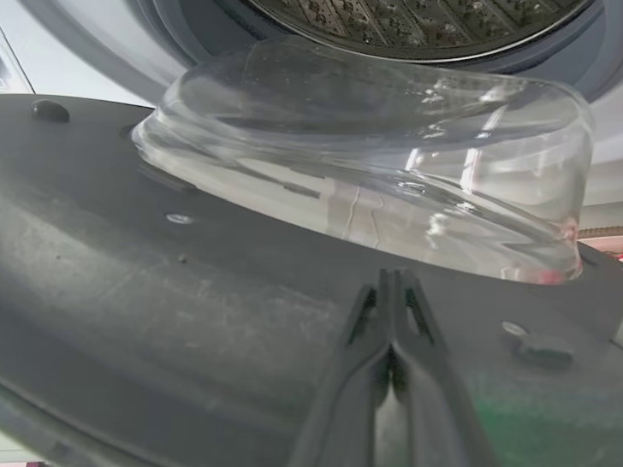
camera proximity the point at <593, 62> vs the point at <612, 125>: The point at <593, 62>
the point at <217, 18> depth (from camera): 0.348 m
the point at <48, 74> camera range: 0.420 m
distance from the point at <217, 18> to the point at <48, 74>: 0.179 m
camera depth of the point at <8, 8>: 0.330 m
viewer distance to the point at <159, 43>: 0.352 m
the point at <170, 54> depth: 0.365 m
